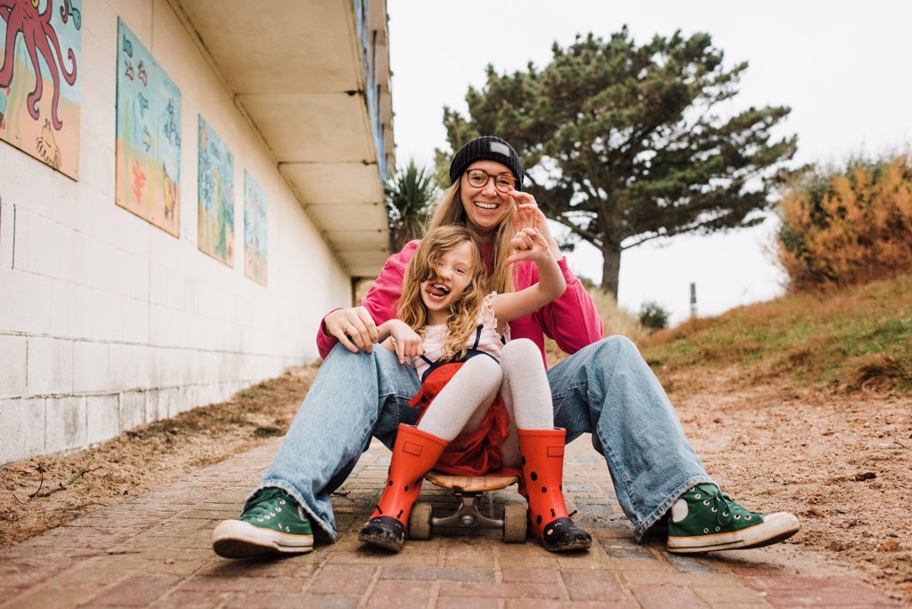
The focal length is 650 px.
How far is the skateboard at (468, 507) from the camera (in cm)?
198.0
